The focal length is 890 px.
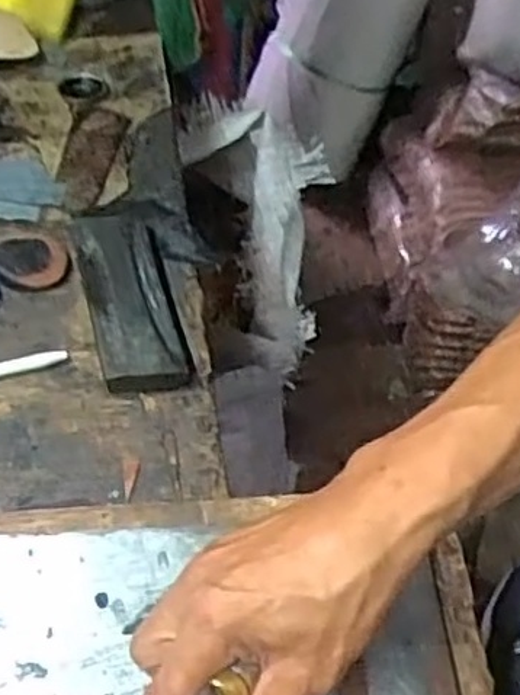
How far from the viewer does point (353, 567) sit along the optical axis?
0.336m

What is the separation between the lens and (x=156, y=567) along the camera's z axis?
16.80 inches

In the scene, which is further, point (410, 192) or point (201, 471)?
point (410, 192)

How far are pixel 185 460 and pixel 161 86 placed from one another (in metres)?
0.409

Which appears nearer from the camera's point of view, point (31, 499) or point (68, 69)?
point (31, 499)

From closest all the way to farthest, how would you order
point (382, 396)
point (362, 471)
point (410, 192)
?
point (362, 471) → point (382, 396) → point (410, 192)

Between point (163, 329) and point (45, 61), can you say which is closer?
point (163, 329)

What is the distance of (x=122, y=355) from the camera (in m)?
0.546

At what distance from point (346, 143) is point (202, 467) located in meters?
1.730

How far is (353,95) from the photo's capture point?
6.850ft

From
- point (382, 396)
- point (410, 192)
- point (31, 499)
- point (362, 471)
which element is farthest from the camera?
point (410, 192)

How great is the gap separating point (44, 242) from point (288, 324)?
0.370 meters

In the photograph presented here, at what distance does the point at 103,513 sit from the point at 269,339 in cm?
46.1

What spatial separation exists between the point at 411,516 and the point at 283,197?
26.90 inches

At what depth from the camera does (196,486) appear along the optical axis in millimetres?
501

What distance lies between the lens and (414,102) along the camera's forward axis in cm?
200.1

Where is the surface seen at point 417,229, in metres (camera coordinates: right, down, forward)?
(0.325, -0.240, 1.926)

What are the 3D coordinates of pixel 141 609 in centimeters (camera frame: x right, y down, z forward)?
(-5.7, 12.6, 41.3)

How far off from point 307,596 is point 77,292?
324 millimetres

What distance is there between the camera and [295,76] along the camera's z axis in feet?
6.730

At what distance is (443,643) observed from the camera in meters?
0.415

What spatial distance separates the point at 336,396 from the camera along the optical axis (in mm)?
1750

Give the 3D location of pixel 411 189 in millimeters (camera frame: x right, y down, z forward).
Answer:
(323, -331, 1997)
